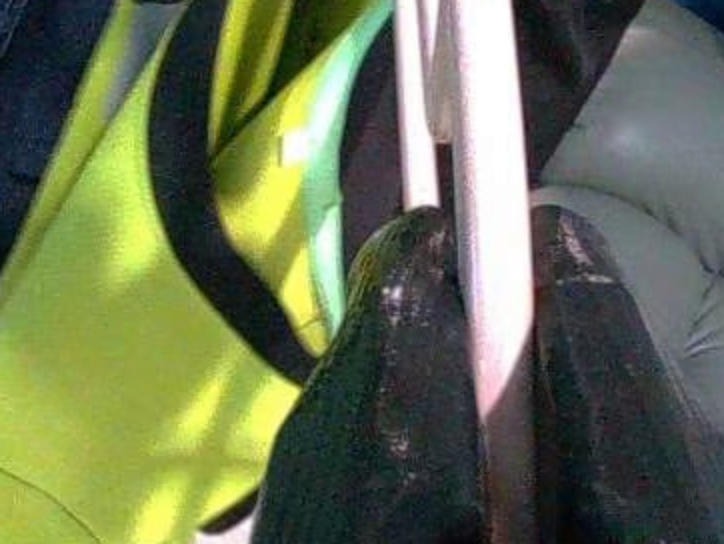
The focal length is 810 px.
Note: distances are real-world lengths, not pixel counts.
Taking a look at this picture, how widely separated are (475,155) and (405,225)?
0.013 metres

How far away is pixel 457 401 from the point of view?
2.59 inches

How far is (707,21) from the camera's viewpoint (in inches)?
39.86

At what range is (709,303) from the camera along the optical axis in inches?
31.73

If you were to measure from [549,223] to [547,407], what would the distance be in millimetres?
21

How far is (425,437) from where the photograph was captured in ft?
0.207

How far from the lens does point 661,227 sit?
805 mm

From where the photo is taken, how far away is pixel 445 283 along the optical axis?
7.6 centimetres

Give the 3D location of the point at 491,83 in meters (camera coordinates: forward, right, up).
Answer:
(0.075, 0.012, 0.018)

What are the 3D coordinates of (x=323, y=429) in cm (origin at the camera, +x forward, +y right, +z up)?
(6.6, -0.3, -1.2)

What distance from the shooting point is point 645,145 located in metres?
0.780

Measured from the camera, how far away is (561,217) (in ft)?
0.264

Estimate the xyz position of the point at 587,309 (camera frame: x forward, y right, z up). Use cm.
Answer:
(7.0, 2.0, -0.3)

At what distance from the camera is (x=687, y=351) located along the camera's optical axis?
0.765 m
